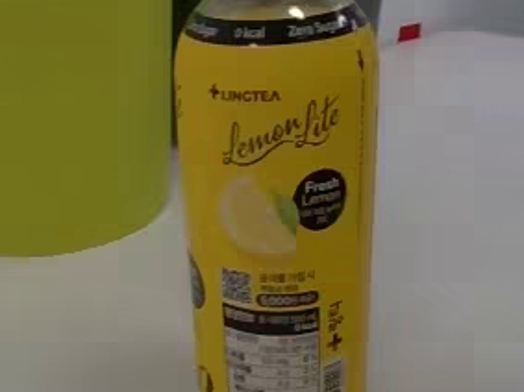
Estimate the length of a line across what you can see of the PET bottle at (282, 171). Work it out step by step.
True size: about 6.0 cm
Endpoints: (182, 171), (374, 171)
Size in the image = 374 - 182 = 192 px
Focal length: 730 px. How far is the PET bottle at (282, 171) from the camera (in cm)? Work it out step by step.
Depth = focal length * true size / size in the image = 730 * 6.0 / 192 = 22.8 cm
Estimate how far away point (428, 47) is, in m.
0.83
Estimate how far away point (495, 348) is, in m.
0.33
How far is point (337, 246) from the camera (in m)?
0.23
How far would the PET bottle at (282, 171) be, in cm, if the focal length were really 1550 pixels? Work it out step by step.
Depth = focal length * true size / size in the image = 1550 * 6.0 / 192 = 48.4 cm
